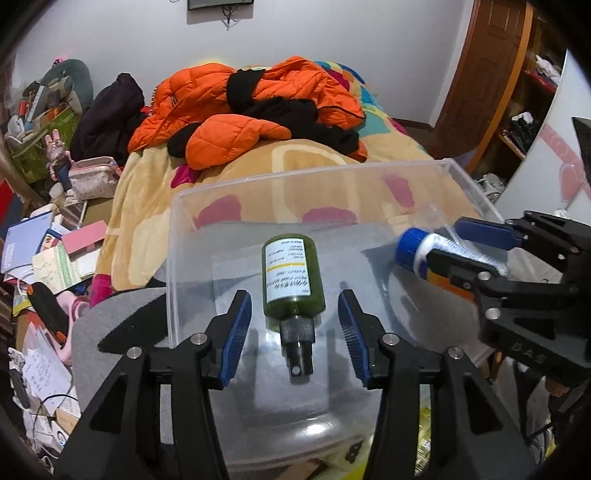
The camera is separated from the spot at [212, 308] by 15.6 centimetres.
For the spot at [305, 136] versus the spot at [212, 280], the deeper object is the spot at [305, 136].
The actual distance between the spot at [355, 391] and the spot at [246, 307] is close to 10.5 centimetres.
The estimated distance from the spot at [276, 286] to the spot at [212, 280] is 7.0 centimetres.
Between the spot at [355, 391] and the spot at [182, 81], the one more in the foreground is the spot at [355, 391].
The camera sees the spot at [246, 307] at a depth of 10.5 centimetres.
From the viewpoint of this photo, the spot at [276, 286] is 13.4 centimetres away.
